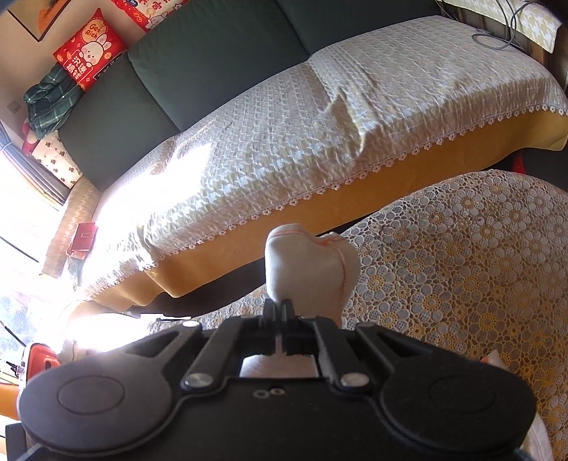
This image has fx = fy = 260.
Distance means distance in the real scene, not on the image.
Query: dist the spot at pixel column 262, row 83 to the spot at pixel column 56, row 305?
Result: approx. 129.3 cm
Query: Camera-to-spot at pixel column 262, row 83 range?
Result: approx. 85.3 cm
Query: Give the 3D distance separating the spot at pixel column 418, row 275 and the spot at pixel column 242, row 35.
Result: approx. 99.1 cm
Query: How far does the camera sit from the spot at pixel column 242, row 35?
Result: approx. 75.3 cm
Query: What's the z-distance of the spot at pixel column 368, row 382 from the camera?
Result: approx. 5.5 cm
